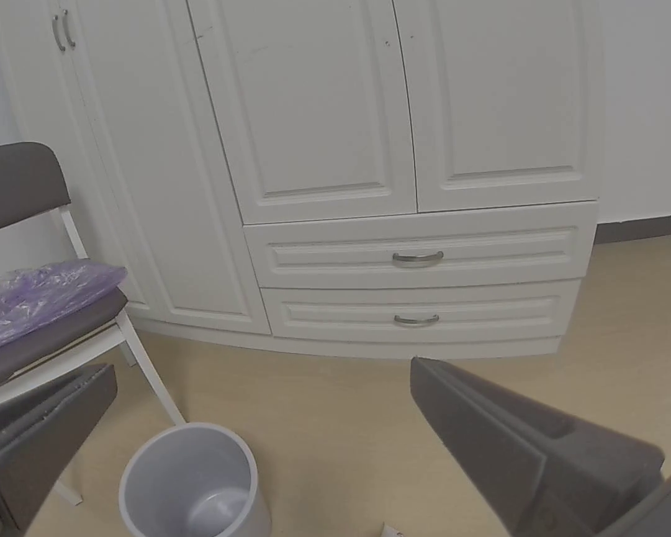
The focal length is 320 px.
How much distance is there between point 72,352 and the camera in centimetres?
47.5

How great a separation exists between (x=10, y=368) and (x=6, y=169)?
0.512 metres

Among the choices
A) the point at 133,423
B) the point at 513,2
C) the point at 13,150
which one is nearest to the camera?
the point at 513,2

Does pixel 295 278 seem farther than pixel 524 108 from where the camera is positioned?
Yes

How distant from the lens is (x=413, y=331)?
2.778ft

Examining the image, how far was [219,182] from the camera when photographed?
27.14 inches

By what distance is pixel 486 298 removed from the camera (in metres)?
0.759

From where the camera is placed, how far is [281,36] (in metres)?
0.500

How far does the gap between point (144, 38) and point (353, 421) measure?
1.024 meters

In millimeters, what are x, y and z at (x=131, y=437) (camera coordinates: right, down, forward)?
(-515, 484, 722)

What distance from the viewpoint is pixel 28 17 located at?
45.7 cm

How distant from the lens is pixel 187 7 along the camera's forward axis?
46.7cm

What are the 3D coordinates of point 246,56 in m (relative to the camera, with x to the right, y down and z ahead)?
(-0.159, -0.412, 0.524)

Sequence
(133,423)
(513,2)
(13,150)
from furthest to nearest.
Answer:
(133,423)
(13,150)
(513,2)

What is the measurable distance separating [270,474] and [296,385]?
26.2cm

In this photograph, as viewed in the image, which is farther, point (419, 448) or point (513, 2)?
point (419, 448)

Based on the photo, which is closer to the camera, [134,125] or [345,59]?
[345,59]

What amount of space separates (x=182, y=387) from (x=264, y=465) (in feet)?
1.204

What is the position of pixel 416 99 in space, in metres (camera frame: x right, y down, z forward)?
(0.160, -0.300, 0.543)

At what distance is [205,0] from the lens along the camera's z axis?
460 mm

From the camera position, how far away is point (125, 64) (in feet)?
1.778

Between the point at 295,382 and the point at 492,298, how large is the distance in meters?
0.549

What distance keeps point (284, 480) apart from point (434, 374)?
72.0 cm
